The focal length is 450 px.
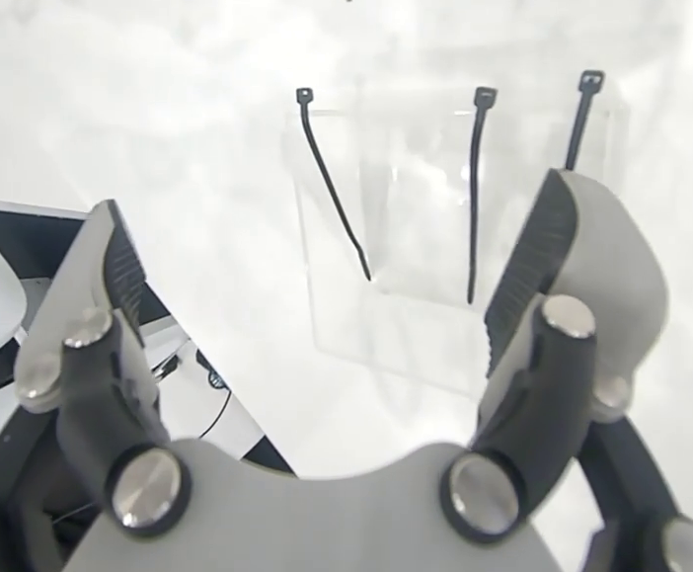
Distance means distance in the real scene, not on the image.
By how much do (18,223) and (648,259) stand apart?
0.589 meters

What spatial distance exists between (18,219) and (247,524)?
0.549 metres

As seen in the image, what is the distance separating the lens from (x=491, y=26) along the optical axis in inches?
5.05

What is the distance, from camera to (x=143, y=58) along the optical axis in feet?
0.657

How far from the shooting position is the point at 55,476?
0.078 m

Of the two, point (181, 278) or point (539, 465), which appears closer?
point (539, 465)

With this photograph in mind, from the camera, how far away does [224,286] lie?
25.5 cm

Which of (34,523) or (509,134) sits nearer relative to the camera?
(34,523)

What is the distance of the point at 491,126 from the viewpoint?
14.5cm

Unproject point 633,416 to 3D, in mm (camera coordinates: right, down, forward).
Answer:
(100, 42, 178)

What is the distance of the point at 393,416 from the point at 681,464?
0.359 ft

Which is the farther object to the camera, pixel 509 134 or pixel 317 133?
pixel 317 133

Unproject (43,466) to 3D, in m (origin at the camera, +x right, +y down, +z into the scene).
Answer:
(-0.050, 0.028, 0.079)

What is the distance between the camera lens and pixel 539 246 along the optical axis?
0.306 ft

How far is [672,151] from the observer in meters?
0.128

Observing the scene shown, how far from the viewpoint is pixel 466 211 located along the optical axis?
0.166 m

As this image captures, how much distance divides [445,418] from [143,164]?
0.677ft
